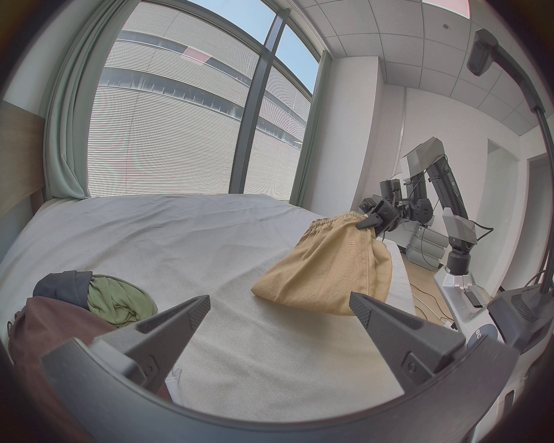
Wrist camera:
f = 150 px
What's the distance from my viewpoint to pixel (x=374, y=101)? I need it in meters.
=> 1.5 metres, roughly.
Not the pixel distance, the real one: how far is pixel (x=286, y=139) from pixel (x=288, y=125)? I need it in meters.
=> 0.2 metres
Looking at this photo, would you say pixel (x=297, y=177) is nearer to the camera than pixel (x=286, y=139)?
=> No
Does pixel (x=288, y=149) lie farther from the camera than pixel (x=162, y=120)?
=> Yes
farther from camera: pixel (x=288, y=125) than pixel (x=251, y=251)?
=> Yes
